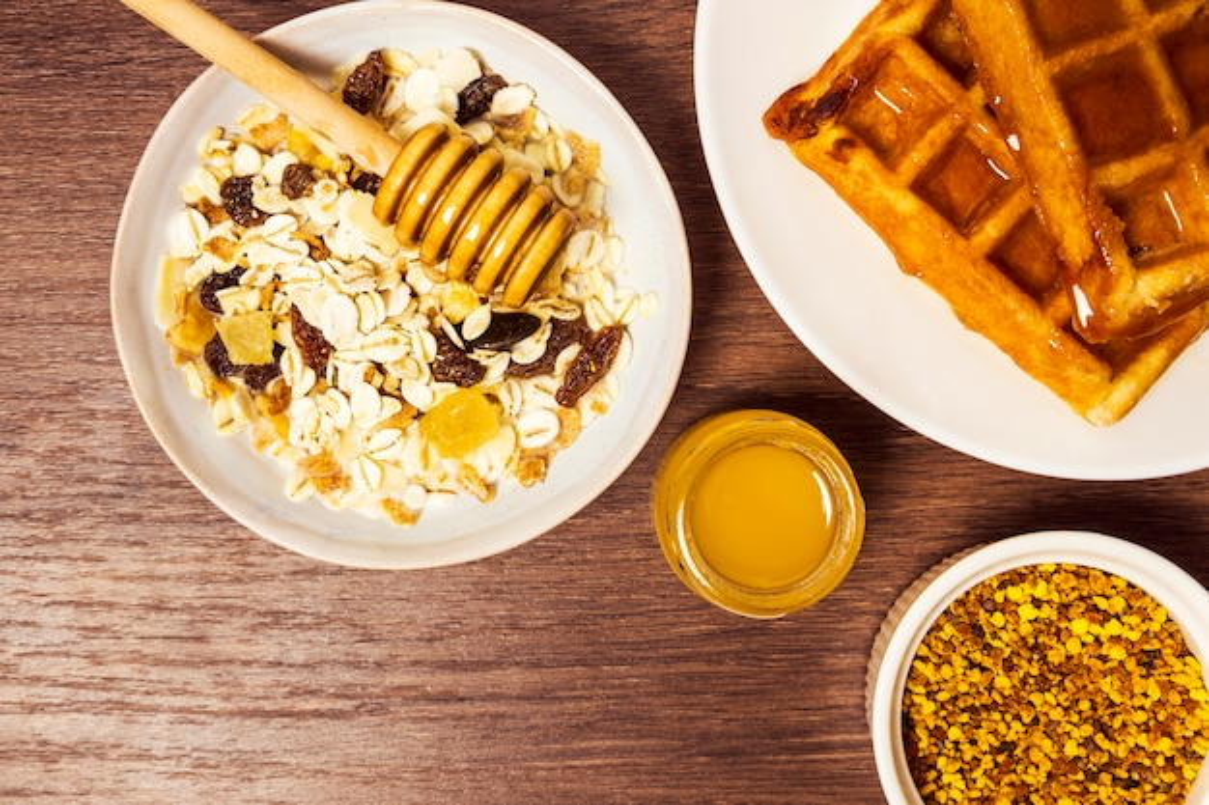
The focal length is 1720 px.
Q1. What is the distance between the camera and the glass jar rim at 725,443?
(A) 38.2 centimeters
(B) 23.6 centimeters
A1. A

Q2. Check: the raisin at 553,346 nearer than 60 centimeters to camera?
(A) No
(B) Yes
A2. B

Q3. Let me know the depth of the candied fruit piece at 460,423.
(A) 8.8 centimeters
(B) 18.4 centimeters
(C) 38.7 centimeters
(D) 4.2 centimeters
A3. C

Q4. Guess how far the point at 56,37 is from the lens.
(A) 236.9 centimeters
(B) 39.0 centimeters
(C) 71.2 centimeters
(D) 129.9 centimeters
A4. B

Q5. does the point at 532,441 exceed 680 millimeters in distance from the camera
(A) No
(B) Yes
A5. A

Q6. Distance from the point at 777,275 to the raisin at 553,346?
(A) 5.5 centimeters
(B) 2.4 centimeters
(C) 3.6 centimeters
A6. A

